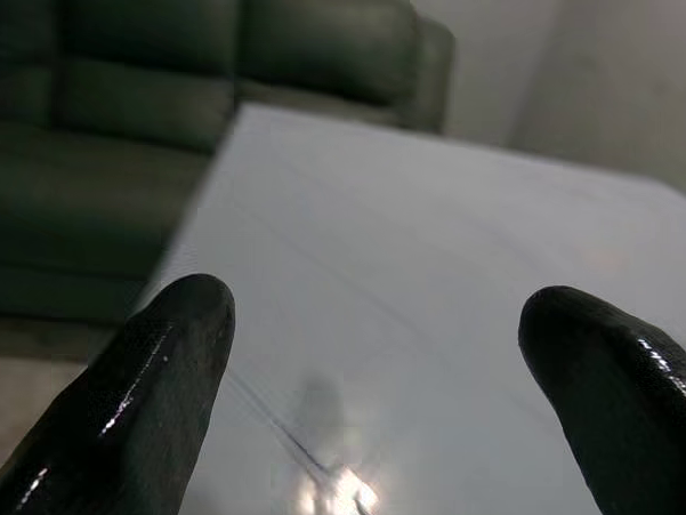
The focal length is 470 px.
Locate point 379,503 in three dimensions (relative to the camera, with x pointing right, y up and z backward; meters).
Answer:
(0.014, -0.091, -0.169)

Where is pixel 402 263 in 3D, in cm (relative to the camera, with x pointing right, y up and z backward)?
(4.4, -0.4, -34.2)

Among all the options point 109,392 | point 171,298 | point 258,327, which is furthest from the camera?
point 258,327

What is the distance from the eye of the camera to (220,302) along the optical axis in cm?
9.3

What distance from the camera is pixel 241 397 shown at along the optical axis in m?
0.198

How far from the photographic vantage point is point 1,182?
2.832 ft

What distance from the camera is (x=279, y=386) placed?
20.9 cm

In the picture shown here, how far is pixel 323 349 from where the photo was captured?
0.238 m

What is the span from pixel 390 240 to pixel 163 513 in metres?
0.317

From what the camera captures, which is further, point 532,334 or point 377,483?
point 377,483

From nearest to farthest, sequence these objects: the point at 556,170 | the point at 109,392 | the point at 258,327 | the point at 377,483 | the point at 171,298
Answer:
1. the point at 109,392
2. the point at 171,298
3. the point at 377,483
4. the point at 258,327
5. the point at 556,170

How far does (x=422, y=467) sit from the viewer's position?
18.7 cm

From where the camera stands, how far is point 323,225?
373mm

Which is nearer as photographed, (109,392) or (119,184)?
(109,392)

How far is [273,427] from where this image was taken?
188 millimetres

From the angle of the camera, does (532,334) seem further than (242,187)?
No

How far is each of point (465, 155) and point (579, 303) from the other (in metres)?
0.700

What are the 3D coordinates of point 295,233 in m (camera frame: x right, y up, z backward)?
(-0.036, 0.018, -0.349)

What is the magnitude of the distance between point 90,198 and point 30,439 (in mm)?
941

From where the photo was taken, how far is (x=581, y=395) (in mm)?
80

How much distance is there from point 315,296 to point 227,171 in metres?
0.208

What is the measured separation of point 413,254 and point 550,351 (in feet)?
0.890

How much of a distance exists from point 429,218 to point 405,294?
0.489 feet
